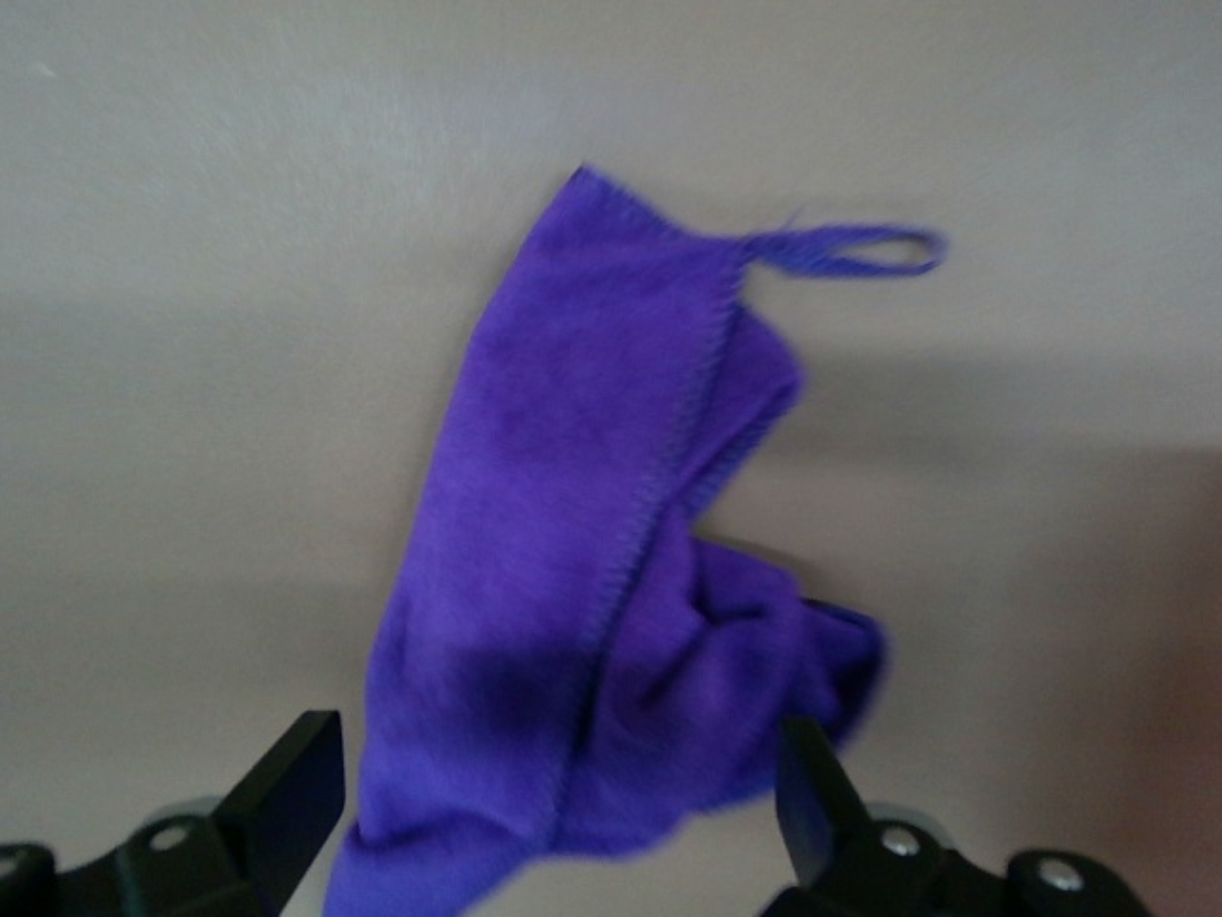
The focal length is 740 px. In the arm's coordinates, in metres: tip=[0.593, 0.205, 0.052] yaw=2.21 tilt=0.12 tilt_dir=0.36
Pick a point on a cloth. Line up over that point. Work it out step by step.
Cloth: pixel (587, 669)
Going straight down, the gripper lands at: (574, 681)
Gap right in the picture ≈ 0.002 m
Gap up in the picture ≈ 0.003 m
Picture right, in the arm's axes = (cos(yaw), sin(yaw)) = (cos(2.21), sin(2.21)) = (-0.597, 0.803)
Picture up, in the arm's axes = (-sin(yaw), cos(yaw)) = (-0.803, -0.597)
Move = gap right × picture right + gap up × picture up = 0.002 × (-0.597, 0.803) + 0.003 × (-0.803, -0.597) = (-0.004, 0.000) m
New position = tip + move = (0.593, 0.205) + (-0.004, 0.000) = (0.589, 0.205) m
Length of the move = √((-0.004)² + 0.000²) = 0.004 m
Lined up before the move (within 0.02 m)? 0.004 < 0.02, so yes
